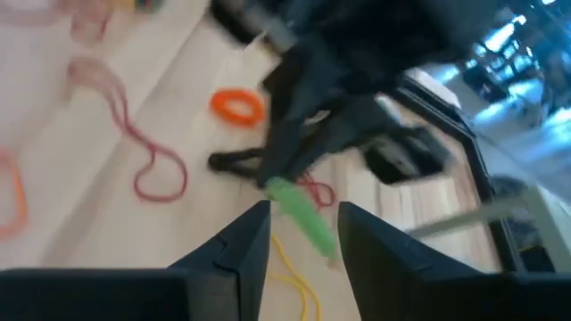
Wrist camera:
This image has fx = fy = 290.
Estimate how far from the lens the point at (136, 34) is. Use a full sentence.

The camera depth at the point at (136, 34) is 29.3 centimetres.

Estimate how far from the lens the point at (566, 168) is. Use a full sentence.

The camera depth at the point at (566, 168) is 310.1 centimetres.

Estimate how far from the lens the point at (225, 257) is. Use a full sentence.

The camera depth at the point at (225, 257) is 6.3 centimetres.

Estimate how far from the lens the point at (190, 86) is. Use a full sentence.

The camera depth at the point at (190, 86) is 29.7 centimetres.

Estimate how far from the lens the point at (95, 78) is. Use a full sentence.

The camera depth at the point at (95, 78) is 24.7 centimetres.

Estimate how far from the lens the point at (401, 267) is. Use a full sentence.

The camera depth at the point at (401, 267) is 6.3 centimetres.

